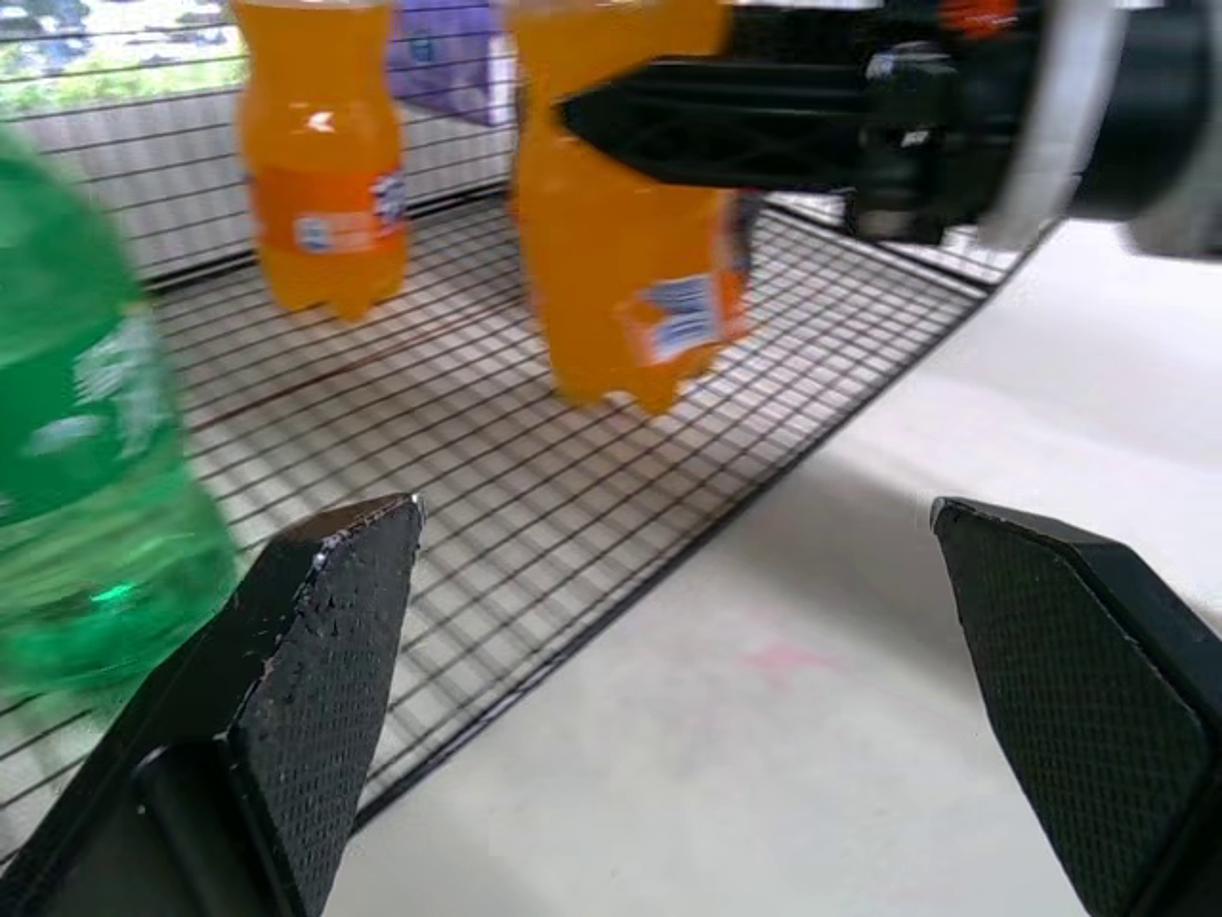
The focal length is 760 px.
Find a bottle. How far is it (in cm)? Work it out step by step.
Location: (316, 113)
Endpoints: (247, 164), (400, 151)
Size in the image = √((400 - 247)² + (164 - 151)²) = 154 px
Physical size ≈ 5.5 cm
Depth = focal length · physical size / size in the image = 760 · 5.5 / 154 = 27.1 cm
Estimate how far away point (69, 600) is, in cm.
15.9
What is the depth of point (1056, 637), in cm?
7.5
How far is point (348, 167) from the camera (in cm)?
27.7
